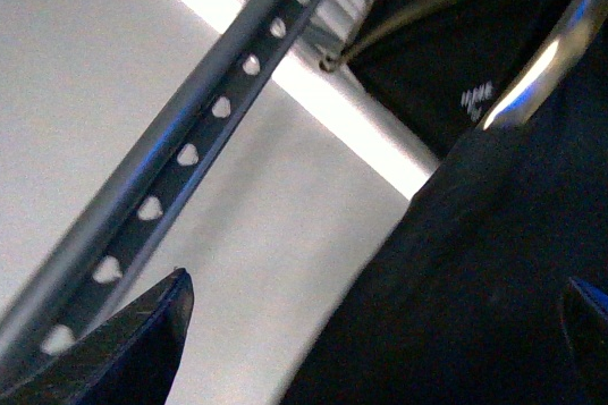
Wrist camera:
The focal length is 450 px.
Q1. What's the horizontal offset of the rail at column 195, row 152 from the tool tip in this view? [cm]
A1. left by 12.8 cm

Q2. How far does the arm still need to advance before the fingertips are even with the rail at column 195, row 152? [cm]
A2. 29.1 cm

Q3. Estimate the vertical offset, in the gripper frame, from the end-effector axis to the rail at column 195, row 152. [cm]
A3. down by 9.4 cm

